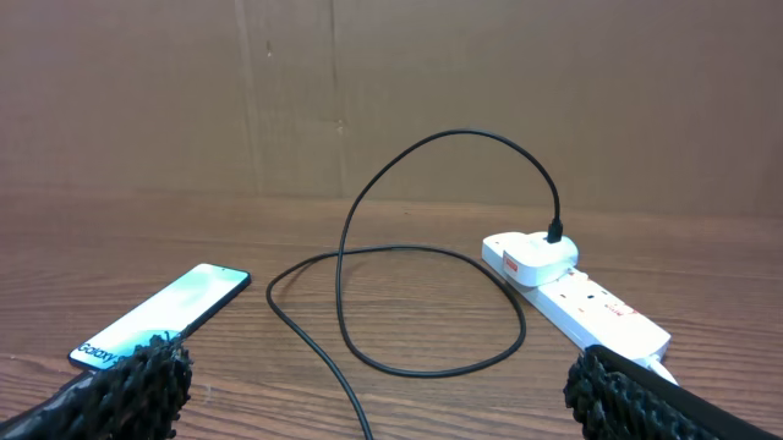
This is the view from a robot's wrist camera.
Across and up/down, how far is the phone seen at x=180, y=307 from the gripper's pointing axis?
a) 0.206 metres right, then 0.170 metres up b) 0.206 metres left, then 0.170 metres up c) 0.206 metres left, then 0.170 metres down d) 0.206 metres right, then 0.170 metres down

c

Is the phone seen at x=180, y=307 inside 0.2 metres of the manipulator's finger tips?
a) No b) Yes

a

